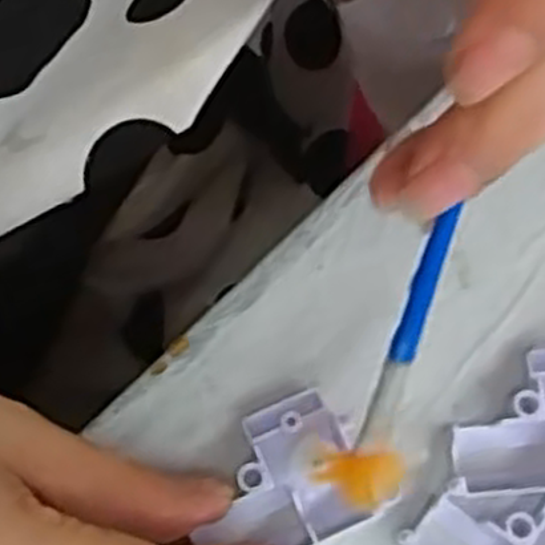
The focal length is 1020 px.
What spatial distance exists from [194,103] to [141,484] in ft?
0.404

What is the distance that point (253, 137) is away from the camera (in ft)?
1.365

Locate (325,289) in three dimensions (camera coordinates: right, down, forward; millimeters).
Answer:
(14, 4, 272)

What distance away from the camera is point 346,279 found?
27.2 cm

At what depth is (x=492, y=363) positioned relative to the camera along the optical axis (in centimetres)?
27.1

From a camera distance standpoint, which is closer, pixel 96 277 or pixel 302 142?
pixel 96 277

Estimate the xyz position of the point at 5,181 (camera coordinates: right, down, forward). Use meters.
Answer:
(-0.076, -0.026, 0.287)

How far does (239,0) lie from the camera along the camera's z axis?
300mm

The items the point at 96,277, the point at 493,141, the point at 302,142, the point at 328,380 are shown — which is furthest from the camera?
the point at 302,142

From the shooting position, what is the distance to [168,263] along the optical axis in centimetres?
41.9

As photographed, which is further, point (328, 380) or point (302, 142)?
point (302, 142)

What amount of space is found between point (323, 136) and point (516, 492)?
0.240m

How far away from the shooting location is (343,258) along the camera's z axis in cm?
27.3

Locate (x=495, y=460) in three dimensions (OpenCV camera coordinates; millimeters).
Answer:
(57, 48, 265)

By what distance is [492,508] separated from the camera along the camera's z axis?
0.854 ft

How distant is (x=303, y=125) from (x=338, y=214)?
0.184m

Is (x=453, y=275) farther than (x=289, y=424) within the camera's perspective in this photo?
Yes

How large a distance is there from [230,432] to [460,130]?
119 mm

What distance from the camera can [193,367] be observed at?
10.48 inches

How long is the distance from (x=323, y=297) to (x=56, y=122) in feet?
0.297

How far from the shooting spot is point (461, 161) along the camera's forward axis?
17.4cm

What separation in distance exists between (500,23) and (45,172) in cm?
17.0

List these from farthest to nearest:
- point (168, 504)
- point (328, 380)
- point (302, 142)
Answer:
point (302, 142) > point (328, 380) > point (168, 504)
